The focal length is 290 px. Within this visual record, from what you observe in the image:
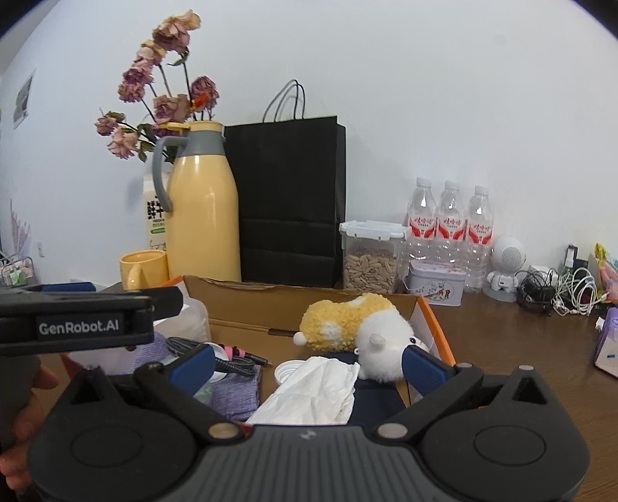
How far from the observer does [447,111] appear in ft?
1.574

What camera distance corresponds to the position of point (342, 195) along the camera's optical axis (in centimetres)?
52.7

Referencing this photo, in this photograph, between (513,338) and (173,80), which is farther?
(173,80)

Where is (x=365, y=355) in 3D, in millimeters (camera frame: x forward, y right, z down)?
(232, 46, 64)

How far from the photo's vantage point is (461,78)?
44.2 centimetres

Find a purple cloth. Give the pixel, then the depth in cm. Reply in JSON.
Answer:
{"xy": [236, 390], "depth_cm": 23.5}

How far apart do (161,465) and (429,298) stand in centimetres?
50.2

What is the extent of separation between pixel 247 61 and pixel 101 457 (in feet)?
2.540

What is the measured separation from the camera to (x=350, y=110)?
1.763 ft

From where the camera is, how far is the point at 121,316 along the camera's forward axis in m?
0.107

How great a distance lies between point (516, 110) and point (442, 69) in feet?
0.617

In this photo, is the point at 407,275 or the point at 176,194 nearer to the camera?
the point at 176,194

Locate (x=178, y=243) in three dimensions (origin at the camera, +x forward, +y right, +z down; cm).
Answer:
(44.8, -22.2, -5.9)

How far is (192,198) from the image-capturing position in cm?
42.5

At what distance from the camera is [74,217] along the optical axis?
88.0cm

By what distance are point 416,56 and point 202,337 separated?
2.199 ft

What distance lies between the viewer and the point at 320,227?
1.709ft
